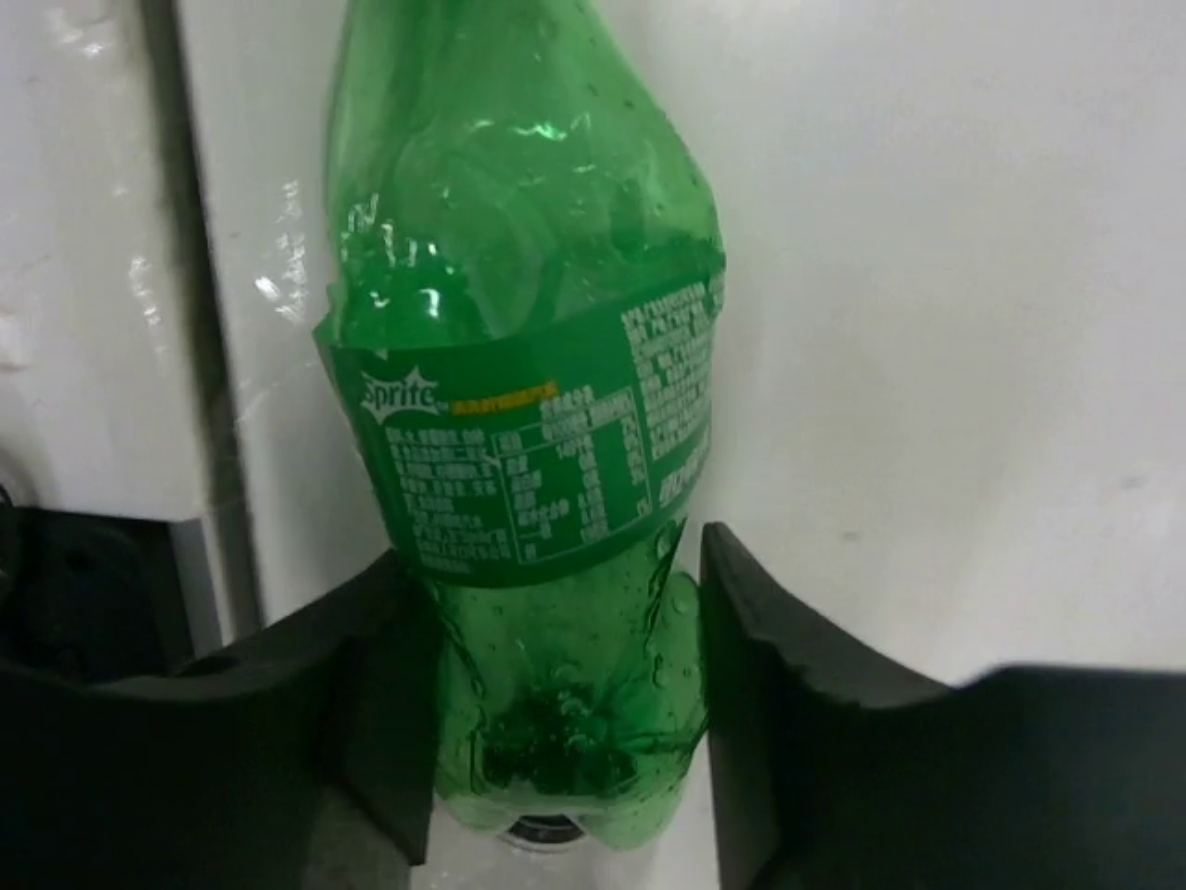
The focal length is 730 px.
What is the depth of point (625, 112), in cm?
10.0
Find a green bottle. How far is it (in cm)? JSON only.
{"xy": [516, 332], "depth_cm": 8.9}
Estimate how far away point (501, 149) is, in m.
0.094
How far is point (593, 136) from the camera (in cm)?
9.7
